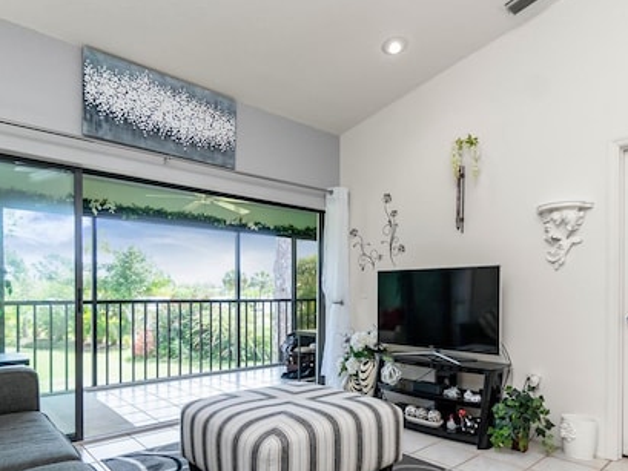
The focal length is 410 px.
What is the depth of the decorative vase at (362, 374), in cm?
354.5
